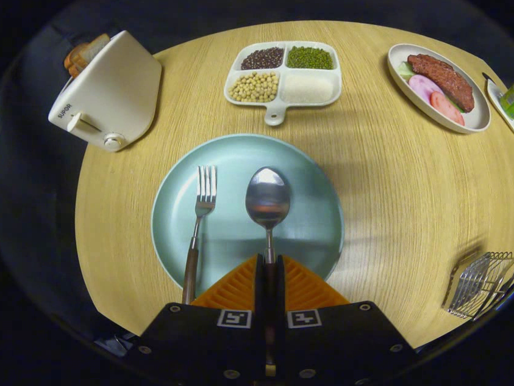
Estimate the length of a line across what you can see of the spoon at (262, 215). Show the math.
Real span ≈ 3.4 cm
Endpoints: (249, 215), (286, 215)
Span in pixels = 286 − 249 = 37 px
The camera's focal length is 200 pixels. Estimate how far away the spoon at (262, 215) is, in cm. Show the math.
Distance = focal length × real span / span in pixels = 200 × 3.4 / 37 = 18.4 cm
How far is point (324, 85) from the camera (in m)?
0.23
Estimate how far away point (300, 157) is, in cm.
19.0
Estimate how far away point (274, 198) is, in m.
0.18
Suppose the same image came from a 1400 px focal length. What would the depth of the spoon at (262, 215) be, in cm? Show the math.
Distance = focal length × real span / span in pixels = 1400 × 3.4 / 37 = 128.6 cm
